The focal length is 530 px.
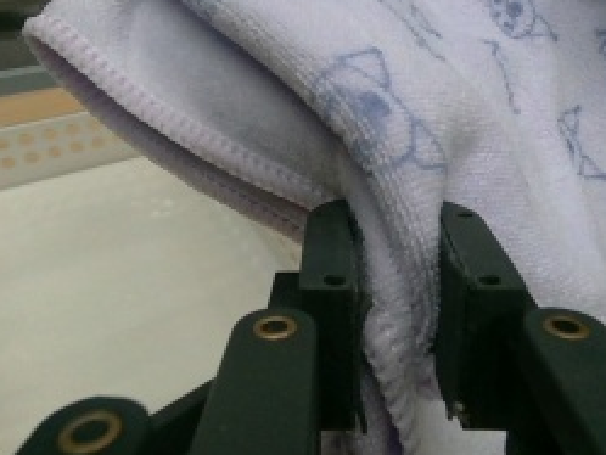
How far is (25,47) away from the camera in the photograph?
1.586m

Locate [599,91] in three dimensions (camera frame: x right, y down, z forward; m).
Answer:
(0.102, -0.047, 0.173)

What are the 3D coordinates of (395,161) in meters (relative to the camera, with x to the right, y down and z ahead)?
(0.016, -0.011, 0.091)

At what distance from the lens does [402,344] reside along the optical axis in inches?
3.52

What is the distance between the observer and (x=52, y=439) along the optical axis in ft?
0.186

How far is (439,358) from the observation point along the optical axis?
90 millimetres

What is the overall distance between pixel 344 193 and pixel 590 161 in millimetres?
111

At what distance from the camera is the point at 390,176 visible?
9.0cm

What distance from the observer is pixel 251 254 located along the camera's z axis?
36.2 cm

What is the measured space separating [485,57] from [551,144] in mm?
34

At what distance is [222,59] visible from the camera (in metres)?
0.101

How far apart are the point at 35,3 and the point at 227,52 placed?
1.904 m

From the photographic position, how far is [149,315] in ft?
1.052

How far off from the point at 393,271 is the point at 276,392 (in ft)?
0.131

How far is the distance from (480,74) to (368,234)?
0.296ft

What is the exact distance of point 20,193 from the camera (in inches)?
14.94

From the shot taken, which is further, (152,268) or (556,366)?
(152,268)

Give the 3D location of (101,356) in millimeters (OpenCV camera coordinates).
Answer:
(-111, 71, 300)

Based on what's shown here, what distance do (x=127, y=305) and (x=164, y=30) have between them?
0.249 meters

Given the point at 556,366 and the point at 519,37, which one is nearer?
the point at 556,366

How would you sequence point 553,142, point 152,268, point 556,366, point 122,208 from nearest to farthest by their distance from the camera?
point 556,366 < point 553,142 < point 152,268 < point 122,208

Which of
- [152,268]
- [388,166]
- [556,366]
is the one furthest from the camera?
[152,268]

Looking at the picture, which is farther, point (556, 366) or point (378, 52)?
point (378, 52)
